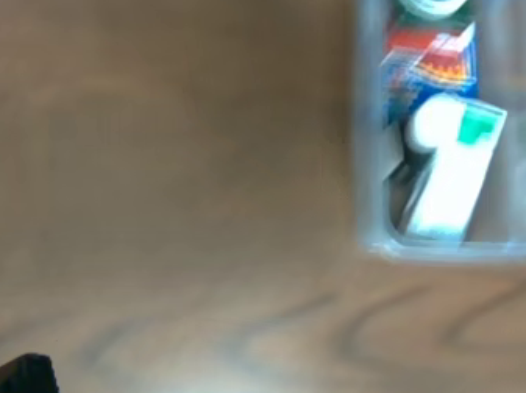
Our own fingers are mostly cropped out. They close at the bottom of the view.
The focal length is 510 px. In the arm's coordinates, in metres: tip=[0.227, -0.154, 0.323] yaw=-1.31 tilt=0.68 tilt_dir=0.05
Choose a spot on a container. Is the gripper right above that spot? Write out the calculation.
Container: pixel (506, 234)
Where the gripper would land: (214, 319)
Gap right in the image ≈ 0.265 m
Gap up in the image ≈ 0.077 m
Image right, in the arm's axes = (cos(yaw), sin(yaw)) = (cos(-1.31), sin(-1.31)) = (0.258, -0.966)
Image up, in the arm's axes = (-sin(yaw), cos(yaw)) = (0.966, 0.258)
Move = gap right × image right + gap up × image up = 0.265 × (0.258, -0.966) + 0.077 × (0.966, 0.258) = (0.143, -0.236) m
Target = tip + move = (0.227, -0.154) + (0.143, -0.236) = (0.370, -0.390) m
Length of the move = √(0.143² + (-0.236)²) = 0.276 m
Lined up (within 0.02 m)? 0.276 ≥ 0.02, so no
